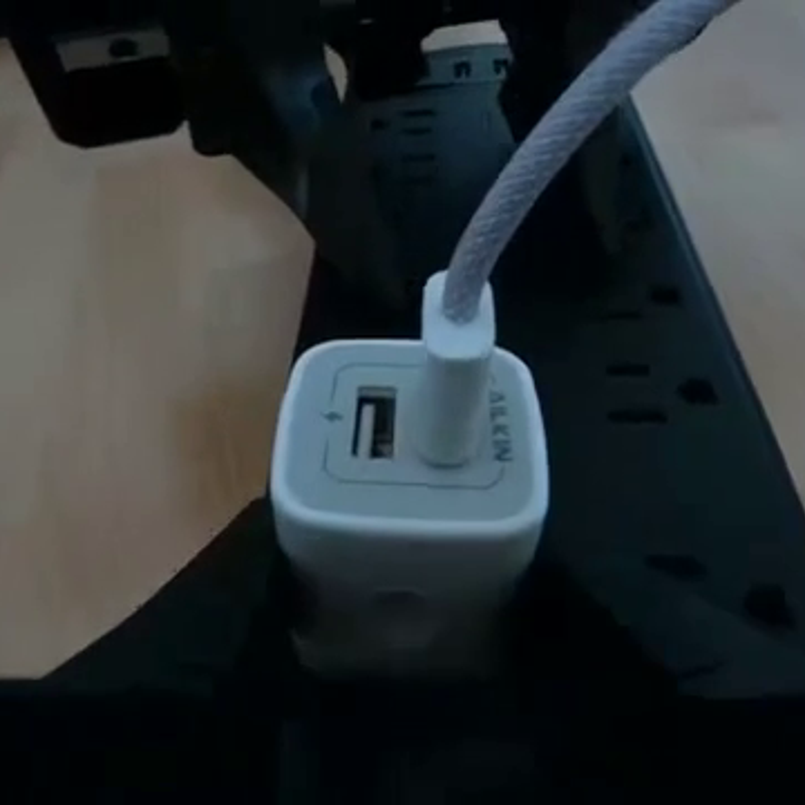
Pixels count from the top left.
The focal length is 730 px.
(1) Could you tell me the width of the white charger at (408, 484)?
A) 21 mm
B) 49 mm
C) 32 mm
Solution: C)
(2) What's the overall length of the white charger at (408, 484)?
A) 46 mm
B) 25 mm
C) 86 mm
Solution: A)
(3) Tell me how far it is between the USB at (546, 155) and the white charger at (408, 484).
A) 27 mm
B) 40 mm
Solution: B)
